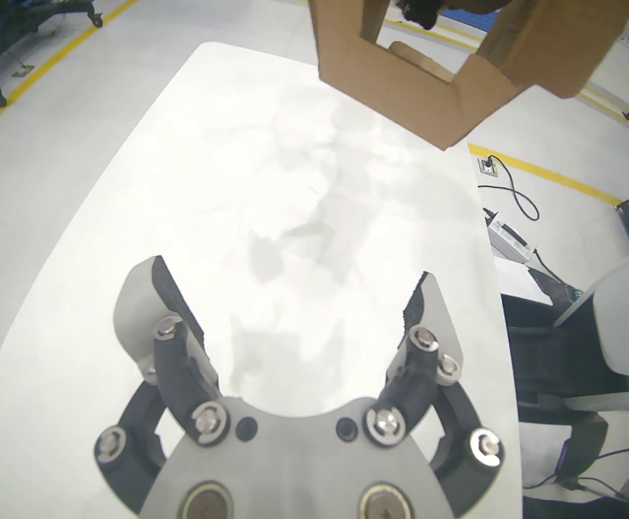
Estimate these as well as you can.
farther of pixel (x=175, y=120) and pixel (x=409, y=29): Pixel (x=409, y=29).
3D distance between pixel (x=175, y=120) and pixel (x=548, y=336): 0.972 metres.
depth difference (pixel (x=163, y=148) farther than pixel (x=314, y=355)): 0.082 metres.
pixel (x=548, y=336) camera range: 0.569 metres.
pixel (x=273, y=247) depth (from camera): 0.308 metres.
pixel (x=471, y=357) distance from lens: 0.293 metres.
